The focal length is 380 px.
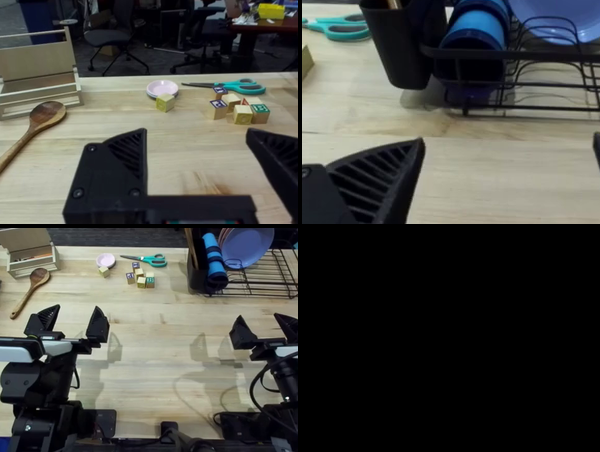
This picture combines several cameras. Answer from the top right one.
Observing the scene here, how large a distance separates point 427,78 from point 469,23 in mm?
75

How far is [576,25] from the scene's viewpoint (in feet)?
1.619

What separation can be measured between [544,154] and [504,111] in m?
0.077

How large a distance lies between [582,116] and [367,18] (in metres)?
0.248

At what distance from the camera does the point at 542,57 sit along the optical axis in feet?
1.132

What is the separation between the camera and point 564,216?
1.045ft

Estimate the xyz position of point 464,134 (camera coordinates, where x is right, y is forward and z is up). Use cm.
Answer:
(1.6, 40.8, -2.4)

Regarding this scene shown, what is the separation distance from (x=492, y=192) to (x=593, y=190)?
0.093m

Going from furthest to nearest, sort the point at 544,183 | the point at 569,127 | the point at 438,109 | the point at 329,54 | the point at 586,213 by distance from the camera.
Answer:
the point at 329,54 → the point at 438,109 → the point at 569,127 → the point at 544,183 → the point at 586,213

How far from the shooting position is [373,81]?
49.9 cm

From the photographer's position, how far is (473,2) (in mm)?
444

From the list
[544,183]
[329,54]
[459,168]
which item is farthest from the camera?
[329,54]

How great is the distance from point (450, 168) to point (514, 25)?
28.7 cm

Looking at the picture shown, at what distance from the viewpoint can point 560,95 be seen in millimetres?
441

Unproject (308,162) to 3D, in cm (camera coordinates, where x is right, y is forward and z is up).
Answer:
(-14.0, 40.2, -5.0)

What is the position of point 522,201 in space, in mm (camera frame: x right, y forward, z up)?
(65, 335, -80)

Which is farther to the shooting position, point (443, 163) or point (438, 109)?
point (438, 109)

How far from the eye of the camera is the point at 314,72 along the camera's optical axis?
528mm

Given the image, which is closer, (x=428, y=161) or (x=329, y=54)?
(x=428, y=161)

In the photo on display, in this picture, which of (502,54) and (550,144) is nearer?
(502,54)

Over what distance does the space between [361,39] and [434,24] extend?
18.5 cm

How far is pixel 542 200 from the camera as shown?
13.12 inches

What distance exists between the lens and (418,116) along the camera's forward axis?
1.438ft
